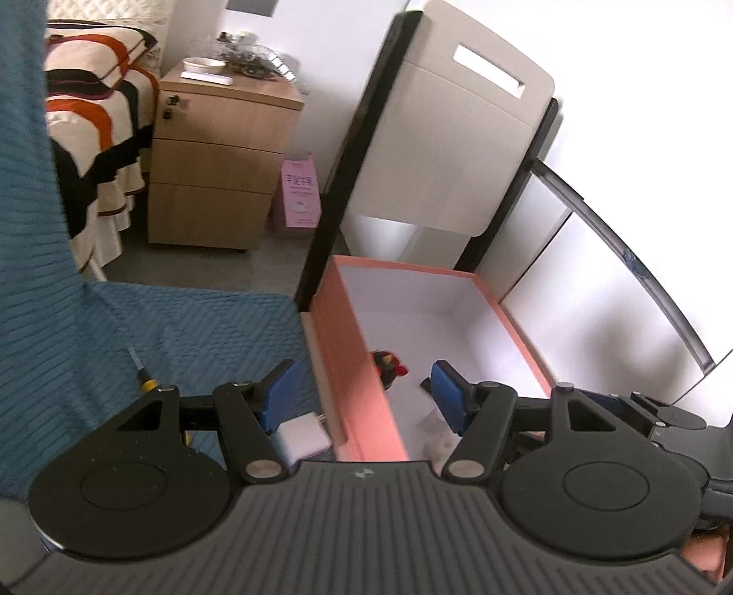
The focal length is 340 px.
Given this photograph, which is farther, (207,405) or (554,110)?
(554,110)

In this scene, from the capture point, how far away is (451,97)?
16.42 inches

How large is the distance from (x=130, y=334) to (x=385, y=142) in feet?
1.45

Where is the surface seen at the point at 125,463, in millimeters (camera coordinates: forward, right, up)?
(50, -50, -37)

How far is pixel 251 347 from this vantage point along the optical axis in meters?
0.46

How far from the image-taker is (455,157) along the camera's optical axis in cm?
48.7

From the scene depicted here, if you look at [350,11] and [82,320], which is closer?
[82,320]

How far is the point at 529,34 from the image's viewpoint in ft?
1.76

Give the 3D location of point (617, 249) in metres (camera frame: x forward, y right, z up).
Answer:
(0.427, 0.389, 0.057)

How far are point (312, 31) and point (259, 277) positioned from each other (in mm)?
940

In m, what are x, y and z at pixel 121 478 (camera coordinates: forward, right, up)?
(0.046, -0.048, -0.038)

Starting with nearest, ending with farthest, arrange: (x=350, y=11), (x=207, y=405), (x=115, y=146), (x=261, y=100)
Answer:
1. (x=207, y=405)
2. (x=115, y=146)
3. (x=261, y=100)
4. (x=350, y=11)

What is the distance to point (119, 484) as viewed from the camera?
0.145ft

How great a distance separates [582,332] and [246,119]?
3.020 ft

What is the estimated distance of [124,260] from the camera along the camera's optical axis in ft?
2.95

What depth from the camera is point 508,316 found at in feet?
2.00

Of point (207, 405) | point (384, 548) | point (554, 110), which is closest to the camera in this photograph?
point (384, 548)

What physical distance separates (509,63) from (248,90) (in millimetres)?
656

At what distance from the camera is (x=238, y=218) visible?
1.04 metres

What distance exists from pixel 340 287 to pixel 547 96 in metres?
0.48

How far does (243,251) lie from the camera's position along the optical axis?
1.17 meters

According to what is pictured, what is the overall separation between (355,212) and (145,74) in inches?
34.80
